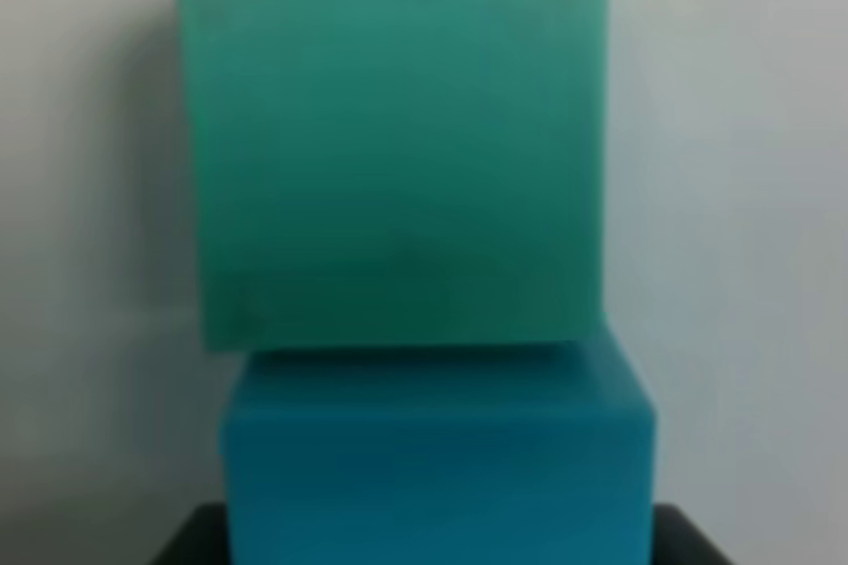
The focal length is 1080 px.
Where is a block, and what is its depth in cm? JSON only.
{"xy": [439, 508], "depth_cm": 10.4}
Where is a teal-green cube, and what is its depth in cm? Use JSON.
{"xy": [396, 84], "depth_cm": 10.3}
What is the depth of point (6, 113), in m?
0.139
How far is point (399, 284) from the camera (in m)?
0.106
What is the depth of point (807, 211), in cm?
14.4
